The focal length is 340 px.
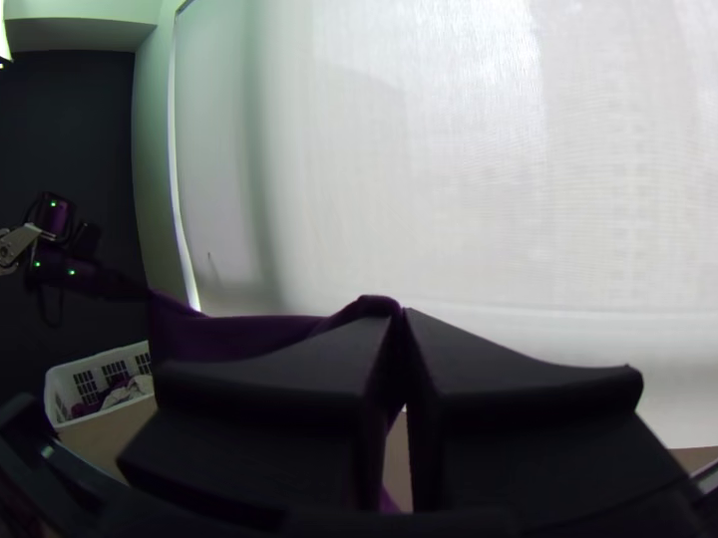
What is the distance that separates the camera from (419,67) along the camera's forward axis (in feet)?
1.716

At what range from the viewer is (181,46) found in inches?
37.38

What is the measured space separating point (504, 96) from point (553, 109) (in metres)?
0.084

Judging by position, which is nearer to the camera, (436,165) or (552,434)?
(552,434)

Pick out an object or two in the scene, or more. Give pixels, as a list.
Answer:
- shirt [240,335]

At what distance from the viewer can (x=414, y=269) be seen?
64.7 centimetres

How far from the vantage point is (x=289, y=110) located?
2.366 ft

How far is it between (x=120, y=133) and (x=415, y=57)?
61.84 inches

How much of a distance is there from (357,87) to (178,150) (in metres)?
0.803

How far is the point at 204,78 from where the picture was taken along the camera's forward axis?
0.892 meters

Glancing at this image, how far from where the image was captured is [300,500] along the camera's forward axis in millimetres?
31

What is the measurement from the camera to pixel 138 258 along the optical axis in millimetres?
1491

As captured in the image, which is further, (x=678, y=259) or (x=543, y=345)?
(x=543, y=345)

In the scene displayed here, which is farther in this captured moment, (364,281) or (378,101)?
(364,281)

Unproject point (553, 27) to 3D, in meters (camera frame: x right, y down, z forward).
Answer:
(0.294, -0.370, 0.366)

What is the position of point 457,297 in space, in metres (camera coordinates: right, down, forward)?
(0.179, 0.054, 0.610)

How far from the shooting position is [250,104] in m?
0.794

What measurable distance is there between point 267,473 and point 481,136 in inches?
22.21
